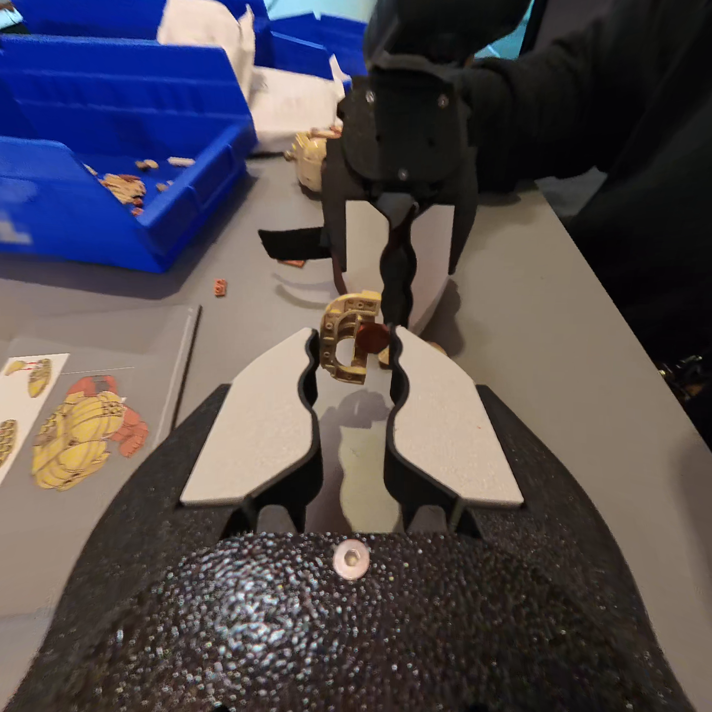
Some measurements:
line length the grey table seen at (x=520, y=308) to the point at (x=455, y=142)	12.7cm
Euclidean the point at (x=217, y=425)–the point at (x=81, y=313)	23.5cm
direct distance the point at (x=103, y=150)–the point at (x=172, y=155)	9.2cm
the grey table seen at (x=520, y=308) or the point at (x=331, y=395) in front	the point at (x=331, y=395)
